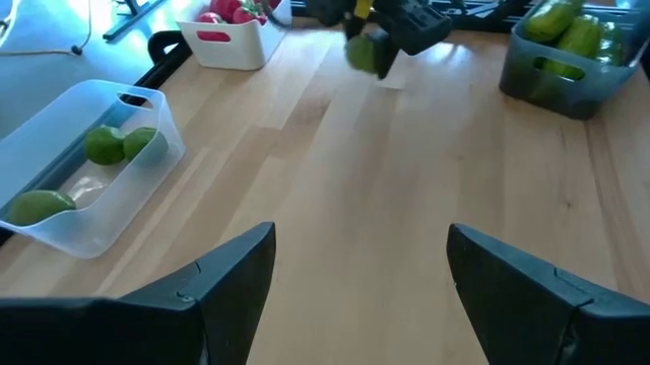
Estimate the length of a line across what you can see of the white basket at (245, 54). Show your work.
True span ≈ 15.2 cm
Edge pixels: (177, 23), (270, 56)
Span in the image = √((270 - 177)² + (56 - 23)²) = 99 px
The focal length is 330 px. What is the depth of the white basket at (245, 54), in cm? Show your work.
Depth = focal length × true span / span in the image = 330 × 15.2 / 99 = 50.7 cm
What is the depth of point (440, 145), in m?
0.420
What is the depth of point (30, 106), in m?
2.247
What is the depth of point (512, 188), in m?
0.371
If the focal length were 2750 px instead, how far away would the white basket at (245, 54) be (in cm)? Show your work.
Depth = focal length × true span / span in the image = 2750 × 15.2 / 99 = 422.2 cm
